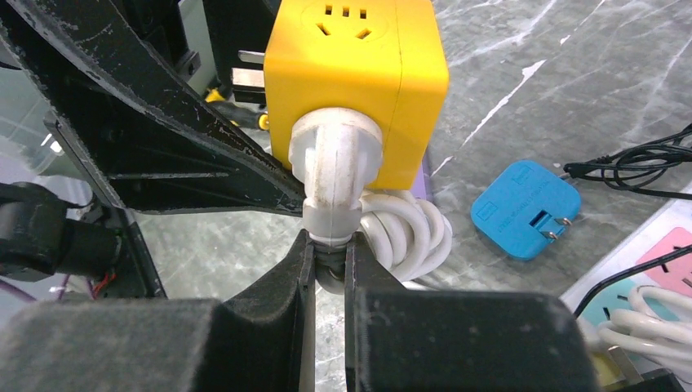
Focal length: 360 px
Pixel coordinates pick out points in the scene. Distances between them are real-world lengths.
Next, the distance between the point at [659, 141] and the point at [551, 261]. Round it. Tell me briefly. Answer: Around 10 cm, point to point.
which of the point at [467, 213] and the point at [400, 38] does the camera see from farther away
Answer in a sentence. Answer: It's the point at [467, 213].
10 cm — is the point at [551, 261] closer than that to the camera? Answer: No
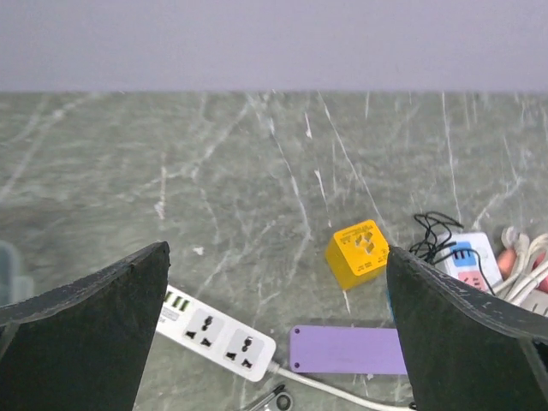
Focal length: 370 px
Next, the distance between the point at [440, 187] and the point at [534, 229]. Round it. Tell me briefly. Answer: Around 16 cm, point to point.
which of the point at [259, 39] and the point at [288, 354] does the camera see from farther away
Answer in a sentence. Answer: It's the point at [259, 39].
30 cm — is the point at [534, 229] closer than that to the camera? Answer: No
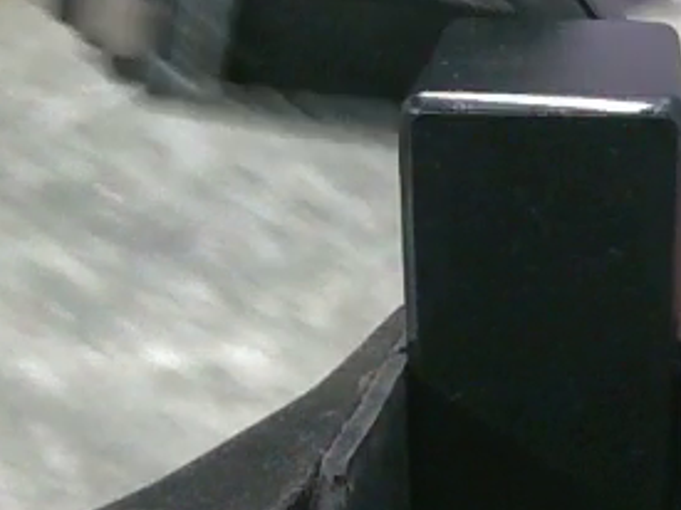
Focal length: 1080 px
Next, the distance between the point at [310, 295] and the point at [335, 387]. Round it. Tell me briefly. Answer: Around 23 cm, point to point.
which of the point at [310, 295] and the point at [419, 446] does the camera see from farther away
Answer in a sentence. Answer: It's the point at [310, 295].
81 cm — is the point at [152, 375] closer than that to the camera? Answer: Yes
